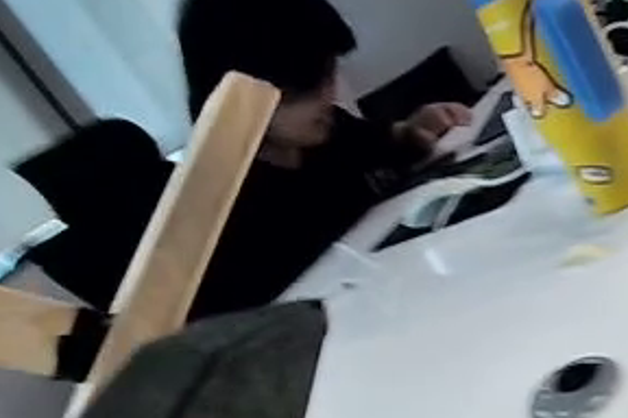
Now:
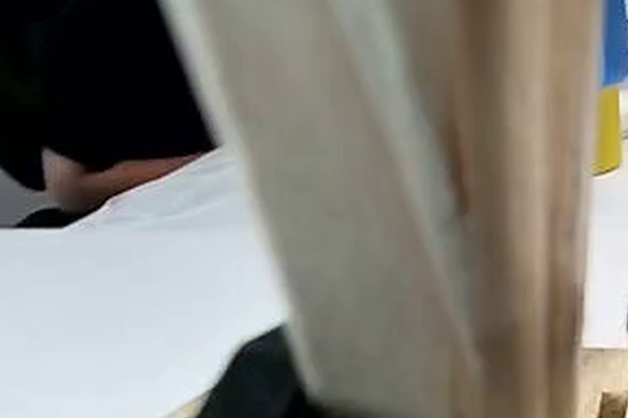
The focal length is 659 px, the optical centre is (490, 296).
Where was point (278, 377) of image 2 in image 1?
on the gripper
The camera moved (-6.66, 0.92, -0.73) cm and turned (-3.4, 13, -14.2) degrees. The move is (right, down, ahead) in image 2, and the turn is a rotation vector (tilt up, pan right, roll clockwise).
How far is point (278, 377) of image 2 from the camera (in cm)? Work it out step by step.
In image 1: it moves with the camera, so can't triangulate
Estimated depth: about 6.8 cm
